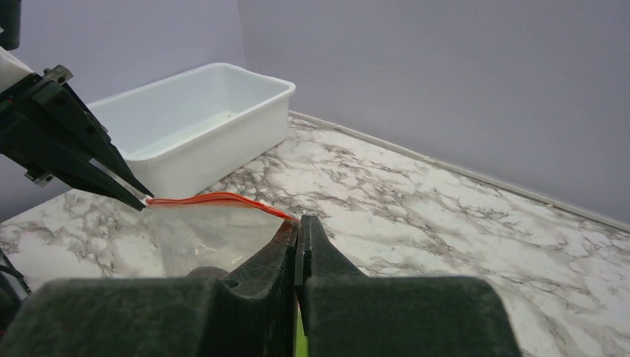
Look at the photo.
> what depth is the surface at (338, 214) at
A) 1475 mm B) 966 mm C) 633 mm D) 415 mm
C
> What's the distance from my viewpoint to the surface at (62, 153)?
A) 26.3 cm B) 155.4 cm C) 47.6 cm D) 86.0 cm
A
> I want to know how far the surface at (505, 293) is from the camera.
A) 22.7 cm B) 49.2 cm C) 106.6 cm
B
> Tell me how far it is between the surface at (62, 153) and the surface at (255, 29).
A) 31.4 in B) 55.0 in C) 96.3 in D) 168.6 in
A
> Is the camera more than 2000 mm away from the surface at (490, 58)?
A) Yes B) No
B
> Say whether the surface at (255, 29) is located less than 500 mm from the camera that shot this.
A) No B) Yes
A
